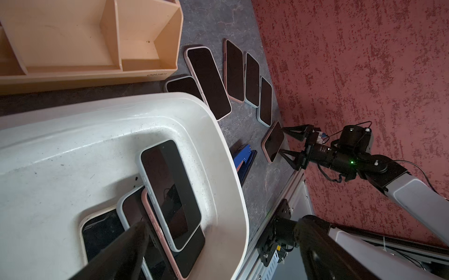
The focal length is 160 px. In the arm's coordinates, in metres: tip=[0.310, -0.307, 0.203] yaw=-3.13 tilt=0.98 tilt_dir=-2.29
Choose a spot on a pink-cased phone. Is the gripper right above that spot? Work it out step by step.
Pink-cased phone: at (152, 216)
Where the gripper would land: (136, 198)
Offset right in the image ≈ 0.020 m
Offset up in the image ≈ -0.023 m
Image right, in the arm's axes = (cos(yaw), sin(yaw)) = (cos(-3.13), sin(-3.13)) = (-1.000, -0.012)
Image up, in the arm's axes = (-sin(yaw), cos(yaw)) = (0.012, -1.000)
Move = offset right * image right + offset up * image up = 0.020 * (-1.000, -0.012) + (-0.023) * (0.012, -1.000) = (-0.020, 0.023) m
Goal = tip + move = (0.310, -0.307) + (-0.020, 0.023) = (0.290, -0.284) m
Distance to move = sqrt((-0.020)^2 + 0.023^2) = 0.030 m
Lined up (within 0.02 m)? 0.030 >= 0.02, so no
